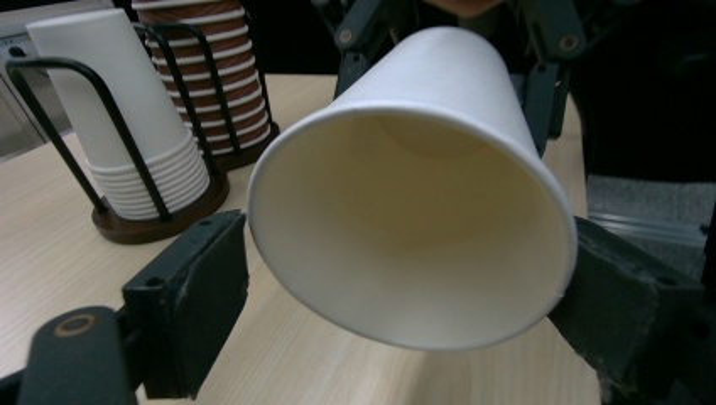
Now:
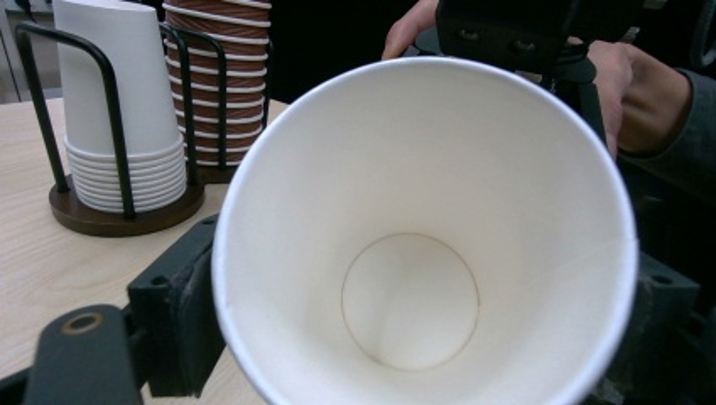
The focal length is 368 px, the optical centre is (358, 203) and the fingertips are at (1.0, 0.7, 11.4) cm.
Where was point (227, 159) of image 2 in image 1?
[240, 142]
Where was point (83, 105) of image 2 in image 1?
[90, 125]
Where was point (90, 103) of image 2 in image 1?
[95, 121]
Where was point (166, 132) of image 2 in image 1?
[173, 130]
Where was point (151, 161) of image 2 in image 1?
[168, 161]
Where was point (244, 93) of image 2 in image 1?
[236, 72]
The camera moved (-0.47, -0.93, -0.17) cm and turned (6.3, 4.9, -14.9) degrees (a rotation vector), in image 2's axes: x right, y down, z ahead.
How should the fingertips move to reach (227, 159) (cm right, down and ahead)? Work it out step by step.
Match in image 1: (240, 142)
Lens distortion: small
Without the rotation = (240, 142) rotated by (-6.3, -4.9, 14.9) degrees = (222, 149)
Disparity in y = 149 - 159 = -10 px
Pixels from centre = 149 - 203 = -54 px
Depth = (focal length × move down - pixels from centre × move ahead) / disparity = (368 × (-0.93) - (-54) × (-0.17)) / (-10) = (-342.24 - 9.18) / (-10) = -351.42 / (-10) = 35.1 cm
Right of the camera = (x - centre x) × depth / focal length = (227 - 358) × 35.1 / 368 = -12.5 cm
Down from the camera = (y - centre y) × depth / focal length = (159 - 203) × 35.1 / 368 = -4.2 cm
From the fingertips = (right, down, depth) - fingertips = (-12.5, -4.2, 35.1) - (1.0, 0.7, 11.4) = (-13.5, -4.9, 23.7) cm
Between the fingers? no
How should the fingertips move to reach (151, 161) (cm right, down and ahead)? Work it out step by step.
Match in image 1: (168, 161)
Lens distortion: small
Without the rotation = (168, 161) rotated by (-6.3, -4.9, 14.9) degrees = (142, 147)
Disparity in y = 147 - 161 = -14 px
Pixels from centre = 147 - 203 = -56 px
Depth = (focal length × move down - pixels from centre × move ahead) / disparity = (368 × (-0.93) - (-56) × (-0.17)) / (-14) = (-342.24 - 9.52) / (-14) = -351.76 / (-14) = 25.1 cm
Right of the camera ≈ -14.3 cm
Down from the camera ≈ -2.9 cm
From the fingertips = (right, down, depth) - fingertips = (-14.3, -2.9, 25.1) - (1.0, 0.7, 11.4) = (-15.3, -3.6, 13.7) cm
Between the fingers? no
